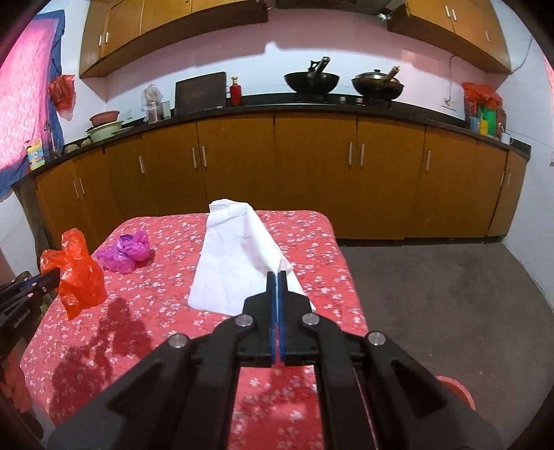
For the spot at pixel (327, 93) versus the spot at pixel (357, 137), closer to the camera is the spot at pixel (357, 137).
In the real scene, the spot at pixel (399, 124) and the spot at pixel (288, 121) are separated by 53.6 cm, point to point.
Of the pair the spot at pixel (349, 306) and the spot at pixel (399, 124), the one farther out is the spot at pixel (399, 124).
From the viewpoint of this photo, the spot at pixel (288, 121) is 88.2 cm away.
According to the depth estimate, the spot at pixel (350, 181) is 98.8 cm from the camera.
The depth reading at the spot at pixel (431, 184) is 92.5 cm.
